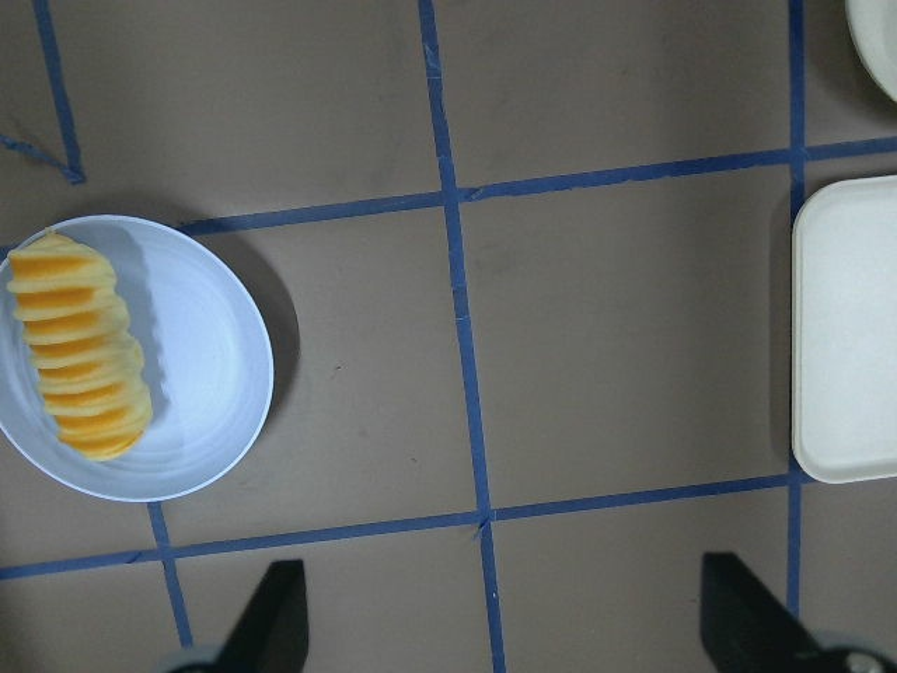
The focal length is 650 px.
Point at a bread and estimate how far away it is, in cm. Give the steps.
Pixel: (70, 309)
Opposite edges: (45, 235), (119, 456)
Span in pixels = √((119 − 45)² + (456 − 235)²) = 233 px
True span ≈ 15.2 cm
Distance from the camera = focal length × true span ÷ span in pixels = 650 × 15.2 ÷ 233 = 42.4 cm
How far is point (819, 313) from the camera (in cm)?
46.5
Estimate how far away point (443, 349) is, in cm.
46.7
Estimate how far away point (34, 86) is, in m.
0.42
